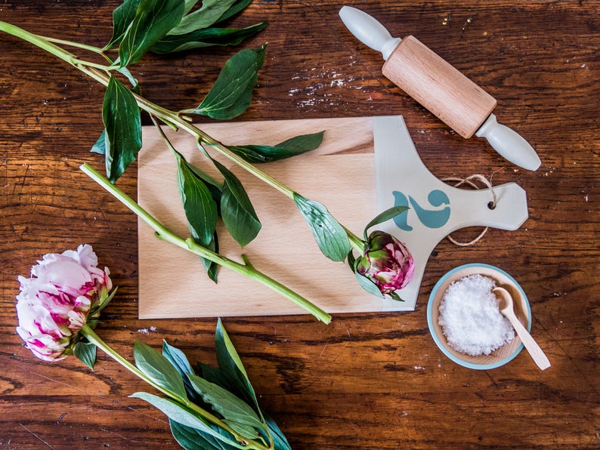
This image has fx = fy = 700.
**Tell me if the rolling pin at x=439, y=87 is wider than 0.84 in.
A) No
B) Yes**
B

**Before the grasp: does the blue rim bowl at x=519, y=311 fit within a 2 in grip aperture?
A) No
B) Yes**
A

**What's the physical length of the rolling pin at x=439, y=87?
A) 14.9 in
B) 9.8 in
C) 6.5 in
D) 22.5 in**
B

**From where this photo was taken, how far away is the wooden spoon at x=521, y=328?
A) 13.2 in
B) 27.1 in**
B

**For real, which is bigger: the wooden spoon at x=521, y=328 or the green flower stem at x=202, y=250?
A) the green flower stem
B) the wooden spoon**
A

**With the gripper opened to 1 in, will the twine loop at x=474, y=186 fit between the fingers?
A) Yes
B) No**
B

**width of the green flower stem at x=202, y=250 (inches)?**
0.3 in

